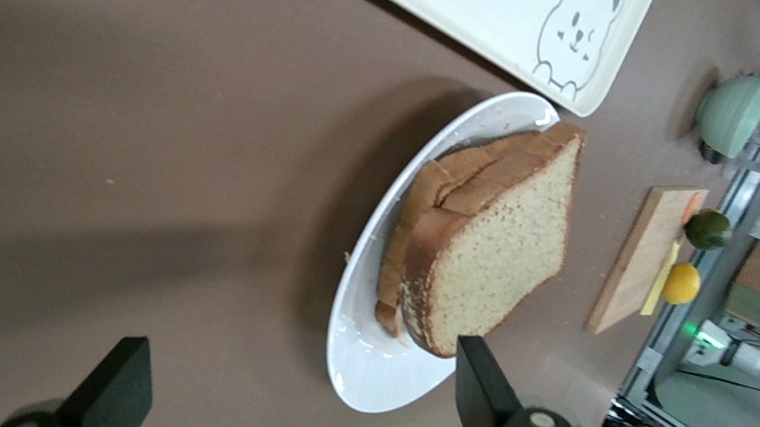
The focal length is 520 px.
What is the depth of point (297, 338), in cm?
29.3
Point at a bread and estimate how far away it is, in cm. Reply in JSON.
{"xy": [482, 248], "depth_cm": 28.2}
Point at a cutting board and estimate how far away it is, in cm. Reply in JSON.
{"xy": [667, 208], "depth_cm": 77.1}
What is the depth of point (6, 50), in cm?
14.7
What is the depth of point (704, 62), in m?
0.652
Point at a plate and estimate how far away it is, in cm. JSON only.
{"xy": [381, 372], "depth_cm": 34.6}
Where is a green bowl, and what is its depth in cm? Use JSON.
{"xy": [728, 111], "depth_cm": 70.4}
